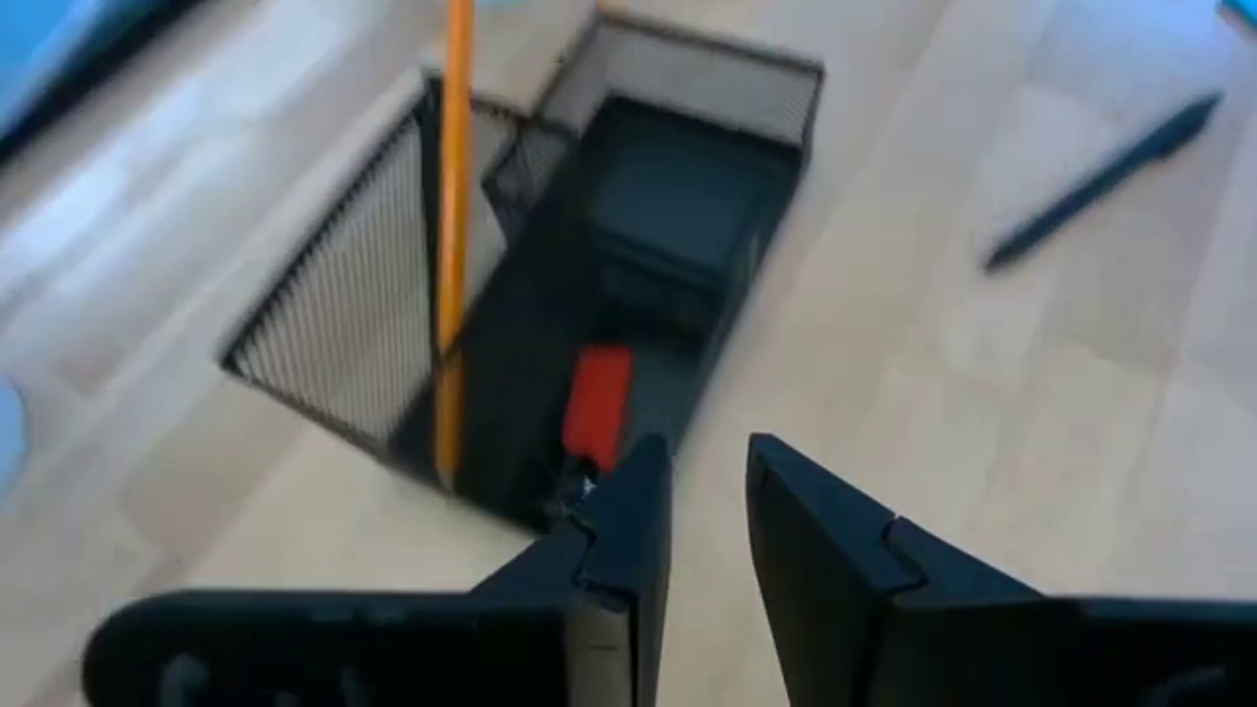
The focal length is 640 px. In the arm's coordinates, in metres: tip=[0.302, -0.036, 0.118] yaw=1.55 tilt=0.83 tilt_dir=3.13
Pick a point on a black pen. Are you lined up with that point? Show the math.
Black pen: at (1181, 128)
Going straight down, the gripper lands at: (669, 579)
Error right in the image ≈ 0.233 m
Error up in the image ≈ 0.188 m
Image right, in the arm's axes = (cos(yaw), sin(yaw)) = (cos(1.55), sin(1.55)) = (0.021, 1.000)
Image up, in the arm's axes = (-sin(yaw), cos(yaw)) = (-1.000, 0.021)
Move = error right · image right + error up · image up = 0.233 · (0.021, 1.000) + 0.188 · (-1.000, 0.021) = (-0.183, 0.237) m
Target = tip + move = (0.302, -0.036) + (-0.183, 0.237) = (0.119, 0.201) m
Length of the move = √((-0.183)² + 0.237²) = 0.299 m
Lined up (within 0.02 m)? 0.299 ≥ 0.02, so no
